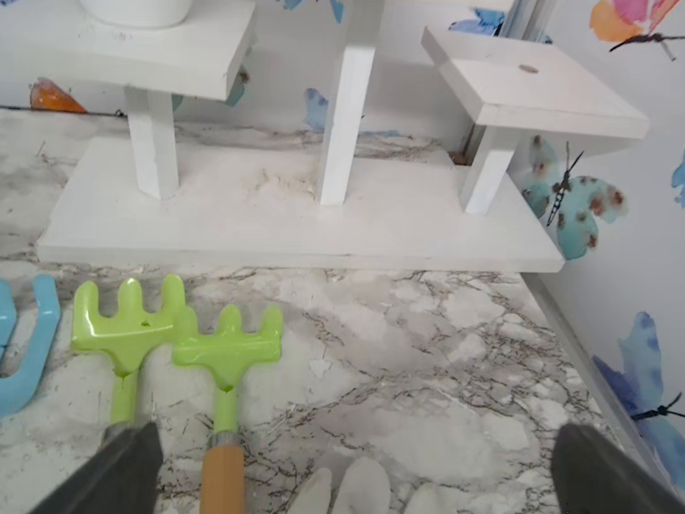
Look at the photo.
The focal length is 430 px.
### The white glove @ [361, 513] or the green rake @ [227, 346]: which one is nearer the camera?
white glove

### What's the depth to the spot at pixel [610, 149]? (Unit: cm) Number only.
39.4

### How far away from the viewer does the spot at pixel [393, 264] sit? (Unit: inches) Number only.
15.6

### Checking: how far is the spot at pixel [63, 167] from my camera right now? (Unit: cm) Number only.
40.9

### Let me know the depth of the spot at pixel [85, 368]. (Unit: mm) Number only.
289

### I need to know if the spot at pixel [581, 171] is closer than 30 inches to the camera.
Yep

